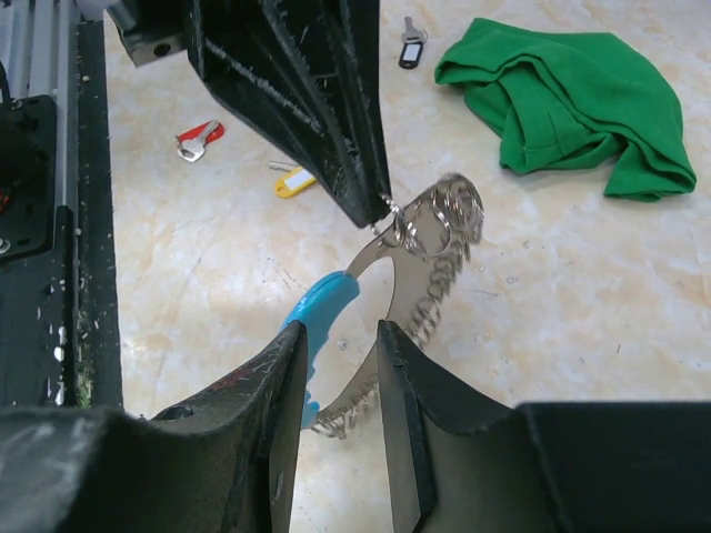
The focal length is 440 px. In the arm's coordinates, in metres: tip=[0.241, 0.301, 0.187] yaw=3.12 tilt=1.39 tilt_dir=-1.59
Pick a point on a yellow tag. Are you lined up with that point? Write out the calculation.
Yellow tag: at (297, 180)
Going straight down, the gripper lands at: (348, 424)
Error right in the image ~ -0.048 m
Error up in the image ~ 0.212 m
Image right, in the arm's axes = (cos(yaw), sin(yaw)) = (cos(3.12), sin(3.12)) = (-1.000, 0.022)
Image up, in the arm's axes = (-sin(yaw), cos(yaw)) = (-0.022, -1.000)
Move = error right * image right + error up * image up = -0.048 * (-1.000, 0.022) + 0.212 * (-0.022, -1.000) = (0.043, -0.213) m
New position = tip + move = (0.241, 0.301) + (0.043, -0.213) = (0.284, 0.088) m
Distance to move = sqrt(0.043**2 + (-0.213)**2) = 0.217 m
Lined up (within 0.02 m)? 0.217 >= 0.02, so no
